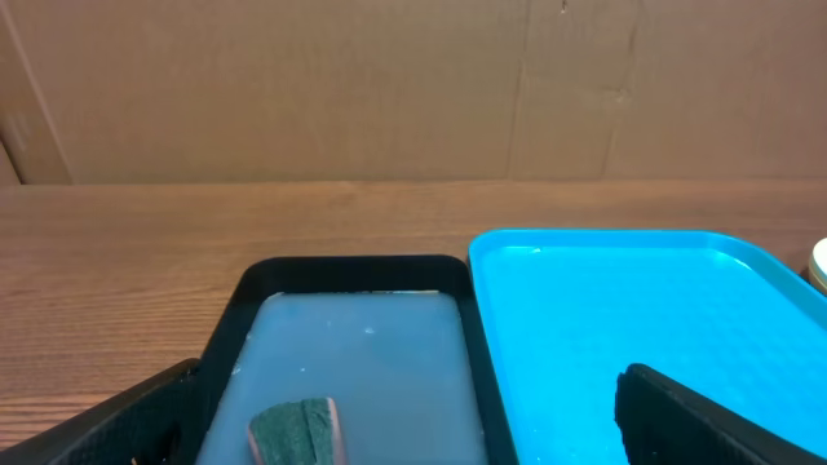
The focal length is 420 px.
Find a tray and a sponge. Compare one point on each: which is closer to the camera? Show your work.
Tray: pixel (679, 301), depth ≈ 37.4 cm
Sponge: pixel (293, 432), depth ≈ 23.2 cm
Depths: 23.2 < 37.4
Closer: sponge
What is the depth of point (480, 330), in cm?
29.7
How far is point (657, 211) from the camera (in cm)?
53.6
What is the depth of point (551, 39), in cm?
53.3
